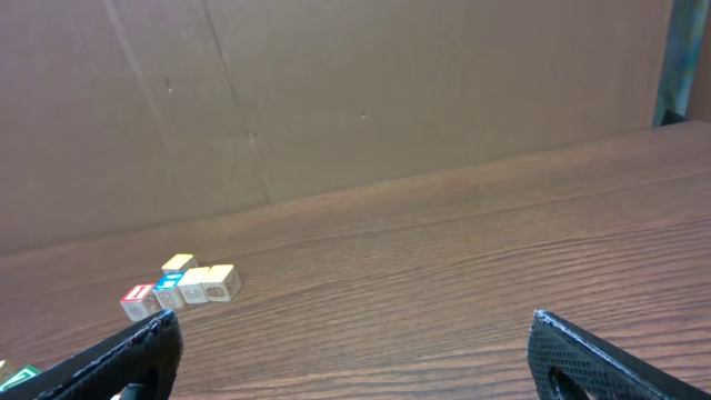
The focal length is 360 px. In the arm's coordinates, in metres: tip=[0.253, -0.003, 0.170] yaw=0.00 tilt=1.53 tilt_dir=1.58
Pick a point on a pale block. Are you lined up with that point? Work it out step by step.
Pale block: at (220, 283)
Where the gripper would land, going straight down: below the picture
Gap right in the picture ~ -0.189 m
Gap up in the picture ~ 0.252 m
Picture right, in the arm's axes = (cos(yaw), sin(yaw)) = (cos(0.00), sin(0.00)) = (1.000, 0.000)
Picture up, in the arm's axes = (-sin(yaw), cos(yaw)) = (0.000, 1.000)
Move = gap right * picture right + gap up * picture up = -0.189 * (1.000, 0.000) + 0.252 * (0.000, 1.000) = (-0.189, 0.252) m
Goal = tip + move = (0.253, -0.003) + (-0.189, 0.252) = (0.064, 0.249) m
Length of the move = sqrt((-0.189)**2 + 0.252**2) = 0.315 m
Lined up (within 0.02 m)? 0.315 >= 0.02, so no
